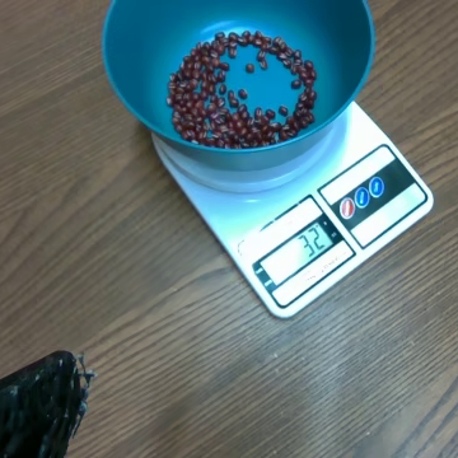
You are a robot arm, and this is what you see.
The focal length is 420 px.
the scale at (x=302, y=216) side relative to gripper (left/right) - right
remaining fingertip advance to the scale - 20.4 cm
